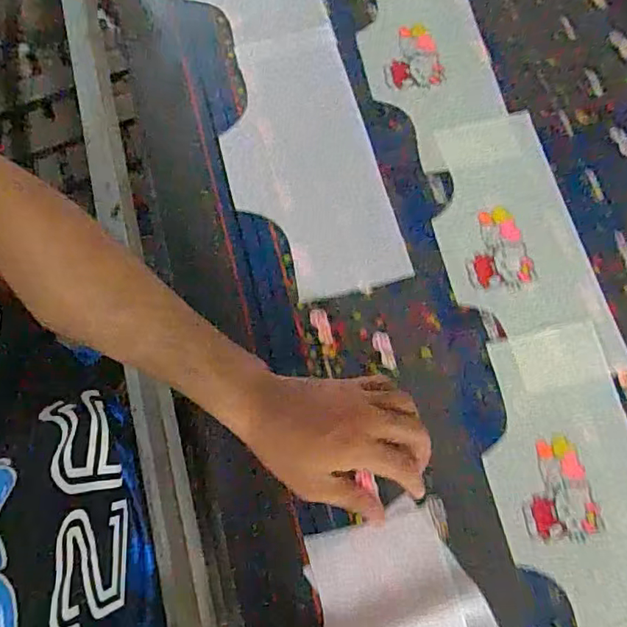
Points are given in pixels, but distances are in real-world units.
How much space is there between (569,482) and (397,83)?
44.1cm

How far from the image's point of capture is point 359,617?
0.432 meters

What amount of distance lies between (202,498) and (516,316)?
1.094 ft

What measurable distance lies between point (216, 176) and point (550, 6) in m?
0.440

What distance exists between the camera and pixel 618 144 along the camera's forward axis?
578mm

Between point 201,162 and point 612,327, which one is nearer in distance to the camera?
point 612,327

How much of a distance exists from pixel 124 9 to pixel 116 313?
482 millimetres

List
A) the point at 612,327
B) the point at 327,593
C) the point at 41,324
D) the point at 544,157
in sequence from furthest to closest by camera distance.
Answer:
1. the point at 544,157
2. the point at 612,327
3. the point at 327,593
4. the point at 41,324

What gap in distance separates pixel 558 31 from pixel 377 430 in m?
0.522

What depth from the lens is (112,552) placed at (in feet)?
1.168

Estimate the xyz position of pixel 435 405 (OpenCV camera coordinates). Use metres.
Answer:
(0.109, 0.083, 0.482)

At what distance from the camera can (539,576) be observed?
447 millimetres

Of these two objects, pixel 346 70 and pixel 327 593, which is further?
pixel 346 70

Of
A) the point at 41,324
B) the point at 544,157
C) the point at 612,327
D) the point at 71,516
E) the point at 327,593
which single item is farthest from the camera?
the point at 544,157

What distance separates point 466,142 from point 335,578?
1.461 feet

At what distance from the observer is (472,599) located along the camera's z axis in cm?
42.8

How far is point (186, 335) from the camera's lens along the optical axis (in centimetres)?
39.1

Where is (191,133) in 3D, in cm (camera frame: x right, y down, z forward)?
(-13.4, -19.7, 59.5)

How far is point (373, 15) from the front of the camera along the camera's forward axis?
0.628m

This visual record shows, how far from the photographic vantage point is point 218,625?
0.439 m

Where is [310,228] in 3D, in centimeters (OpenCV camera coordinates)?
(-0.3, -8.6, 54.6)

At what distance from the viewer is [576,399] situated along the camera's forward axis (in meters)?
0.486

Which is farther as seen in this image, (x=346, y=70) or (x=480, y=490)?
(x=346, y=70)
